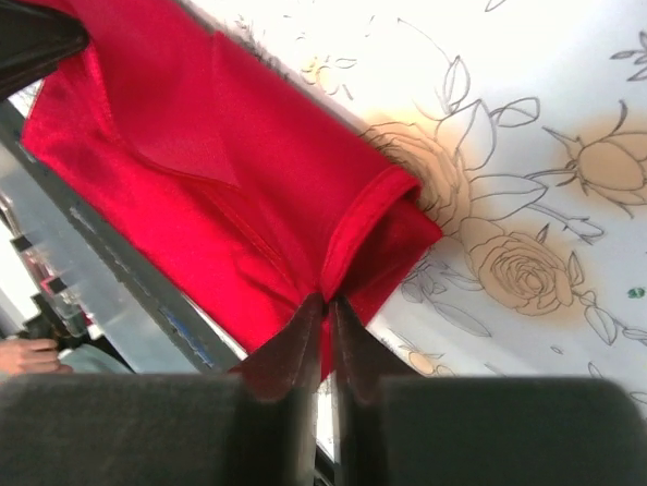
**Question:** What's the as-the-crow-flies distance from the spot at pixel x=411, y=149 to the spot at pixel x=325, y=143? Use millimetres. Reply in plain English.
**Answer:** Straight-line distance, the spot at pixel x=411, y=149 to the spot at pixel x=325, y=143: 25 millimetres.

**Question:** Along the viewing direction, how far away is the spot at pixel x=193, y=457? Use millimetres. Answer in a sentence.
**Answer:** Looking through the camera, the spot at pixel x=193, y=457 is about 32 millimetres away.

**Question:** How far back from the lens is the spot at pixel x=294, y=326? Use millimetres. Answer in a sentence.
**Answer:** Seen from the camera, the spot at pixel x=294, y=326 lies at a depth of 109 millimetres.

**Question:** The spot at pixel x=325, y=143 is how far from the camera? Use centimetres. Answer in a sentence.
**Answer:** From the viewpoint of this photo, the spot at pixel x=325, y=143 is 12.6 centimetres away.

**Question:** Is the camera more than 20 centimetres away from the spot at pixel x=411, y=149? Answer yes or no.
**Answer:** no

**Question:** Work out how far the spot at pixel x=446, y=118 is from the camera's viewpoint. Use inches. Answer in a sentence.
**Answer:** The spot at pixel x=446, y=118 appears at a camera distance of 4.2 inches.

